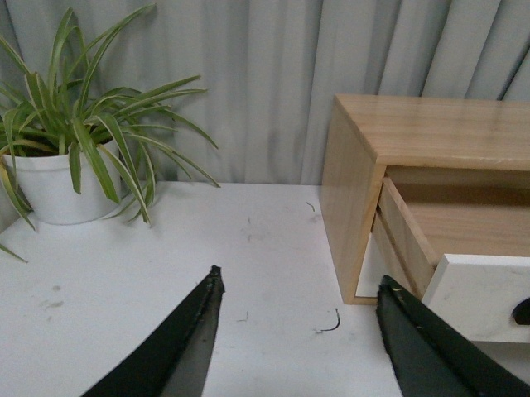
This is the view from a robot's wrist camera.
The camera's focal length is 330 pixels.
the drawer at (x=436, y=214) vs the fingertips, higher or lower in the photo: higher
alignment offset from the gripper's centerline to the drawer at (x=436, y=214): right: 189 millimetres, down: 130 millimetres
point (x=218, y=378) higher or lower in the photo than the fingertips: lower
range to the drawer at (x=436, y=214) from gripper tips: 334 millimetres
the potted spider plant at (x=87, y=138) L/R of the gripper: left
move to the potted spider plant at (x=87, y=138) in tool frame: left: 254 millimetres, down: 80 millimetres, forward: 362 millimetres
